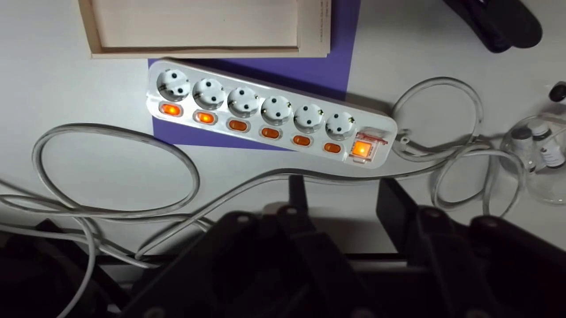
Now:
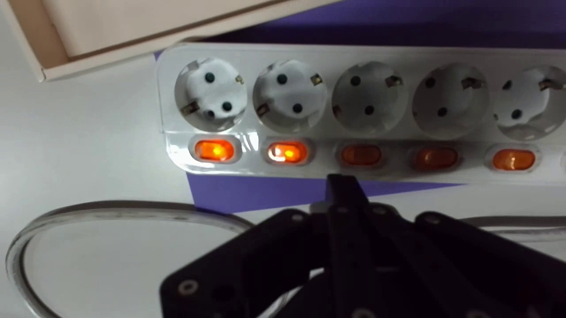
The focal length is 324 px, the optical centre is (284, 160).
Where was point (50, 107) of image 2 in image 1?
[84, 68]
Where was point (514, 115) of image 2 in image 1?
[307, 122]
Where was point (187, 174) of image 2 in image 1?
[153, 118]
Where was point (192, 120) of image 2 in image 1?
[162, 93]
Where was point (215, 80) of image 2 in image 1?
[176, 77]
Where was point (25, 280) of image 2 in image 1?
[40, 161]
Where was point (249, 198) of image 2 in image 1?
[184, 138]
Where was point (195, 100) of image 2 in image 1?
[165, 84]
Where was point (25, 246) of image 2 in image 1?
[48, 140]
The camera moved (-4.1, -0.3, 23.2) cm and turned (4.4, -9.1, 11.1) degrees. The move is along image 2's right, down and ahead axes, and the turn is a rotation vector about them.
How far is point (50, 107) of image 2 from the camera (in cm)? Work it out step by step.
Same point in image 1: (84, 68)
Lens distortion: small
With the camera's turn undone = (84, 68) rotated by (-4.4, 9.1, -11.1) degrees = (141, 132)
Disparity in x = 141 − 50 = 91 px
Pixels from centre = 141 − 284 = -143 px
Depth = (focal length × move right − pixels from centre × move ahead) ÷ disparity = (324 × (-4.1) − (-143) × 23.2) ÷ 91 = (-1328.4 − (-3317.6)) ÷ 91 = 1989.2 ÷ 91 = 21.9 cm
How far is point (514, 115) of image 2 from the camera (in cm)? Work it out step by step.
Same point in image 1: (307, 122)
Lens distortion: small
With the camera's turn undone = (307, 122) rotated by (-4.4, 9.1, -11.1) degrees = (354, 138)
Disparity in x = 354 − 514 = -160 px
Pixels from centre = 354 − 284 = 70 px
Depth = (focal length × move right − pixels from centre × move ahead) ÷ disparity = (324 × (-4.1) − 70 × 23.2) ÷ (-160) = (-1328.4 − 1624) ÷ (-160) = -2952.4 ÷ (-160) = 18.5 cm
